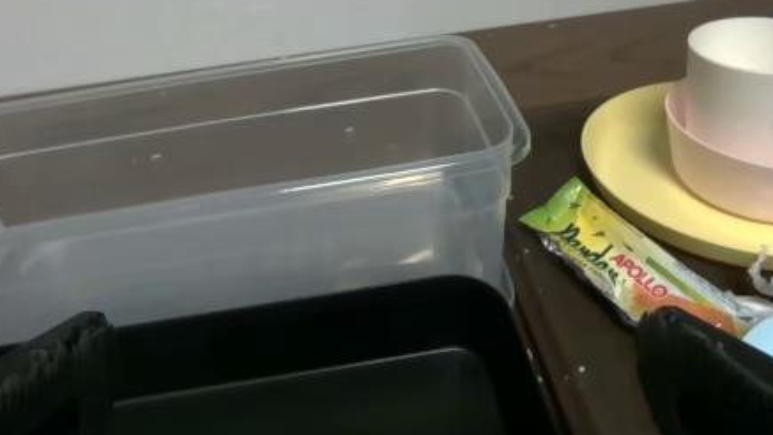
To approach the snack wrapper from its side facing toward the gripper, should you come in from the left or right, in the camera's view?
left

If I poke the snack wrapper on its left side, will it slide toward the centre of the photo?
no

